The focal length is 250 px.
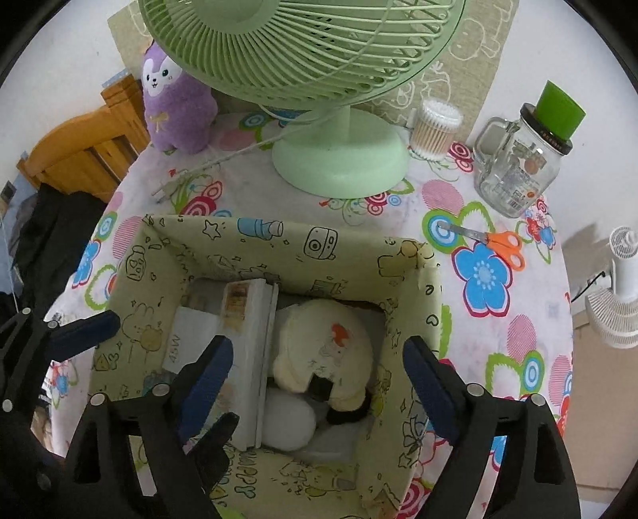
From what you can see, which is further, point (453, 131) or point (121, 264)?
point (453, 131)

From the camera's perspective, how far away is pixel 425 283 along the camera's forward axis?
120 millimetres

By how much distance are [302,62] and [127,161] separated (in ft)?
1.88

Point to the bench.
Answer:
(79,154)

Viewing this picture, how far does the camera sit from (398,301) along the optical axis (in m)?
0.16

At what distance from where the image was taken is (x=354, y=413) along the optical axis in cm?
16.3

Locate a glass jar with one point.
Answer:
(518, 167)

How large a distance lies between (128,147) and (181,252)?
50.2 cm

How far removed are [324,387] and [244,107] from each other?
0.41 m

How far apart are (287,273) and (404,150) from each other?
23.0 centimetres

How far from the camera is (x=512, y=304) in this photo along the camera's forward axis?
0.667ft

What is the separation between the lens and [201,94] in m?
0.24

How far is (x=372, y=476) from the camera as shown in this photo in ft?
0.34

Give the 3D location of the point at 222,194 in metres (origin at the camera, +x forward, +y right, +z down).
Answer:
(0.266, -0.113, -0.094)

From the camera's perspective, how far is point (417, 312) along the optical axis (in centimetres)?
12.3

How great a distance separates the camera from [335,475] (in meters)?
0.12

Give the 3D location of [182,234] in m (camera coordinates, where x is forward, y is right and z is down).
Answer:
(0.144, -0.089, -0.025)

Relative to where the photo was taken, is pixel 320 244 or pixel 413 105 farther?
pixel 413 105

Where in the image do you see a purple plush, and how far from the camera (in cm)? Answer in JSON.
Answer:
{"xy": [175, 107], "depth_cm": 23.1}

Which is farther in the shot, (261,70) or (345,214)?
(345,214)

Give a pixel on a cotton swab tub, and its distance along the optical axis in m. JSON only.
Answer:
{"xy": [434, 127], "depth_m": 0.234}

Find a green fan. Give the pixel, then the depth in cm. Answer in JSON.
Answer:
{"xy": [339, 155], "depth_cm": 25.4}

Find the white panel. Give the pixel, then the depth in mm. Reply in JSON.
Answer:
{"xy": [249, 359], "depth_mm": 148}
